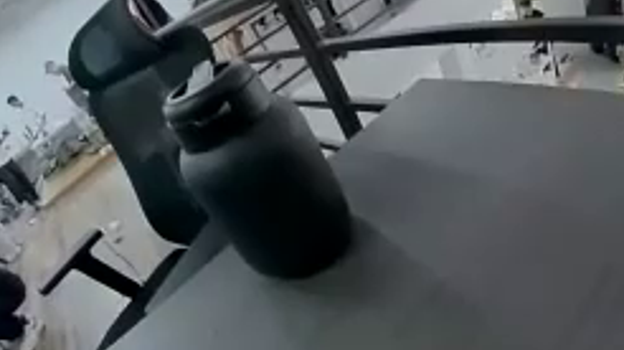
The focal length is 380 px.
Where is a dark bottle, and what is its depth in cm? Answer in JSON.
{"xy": [254, 166], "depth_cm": 33.3}
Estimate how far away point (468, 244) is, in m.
0.330
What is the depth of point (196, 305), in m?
0.466
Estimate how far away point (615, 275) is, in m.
0.232
